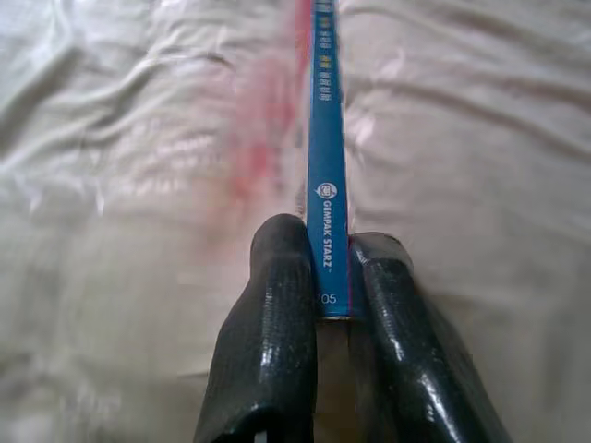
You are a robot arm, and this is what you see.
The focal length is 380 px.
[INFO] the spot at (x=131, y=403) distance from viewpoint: 25 cm.
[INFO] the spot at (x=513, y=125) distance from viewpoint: 29 cm.
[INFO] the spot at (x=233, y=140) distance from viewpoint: 41 cm.
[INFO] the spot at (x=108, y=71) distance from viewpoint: 46 cm.
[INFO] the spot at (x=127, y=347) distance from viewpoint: 26 cm.
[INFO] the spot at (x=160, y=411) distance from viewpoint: 25 cm.
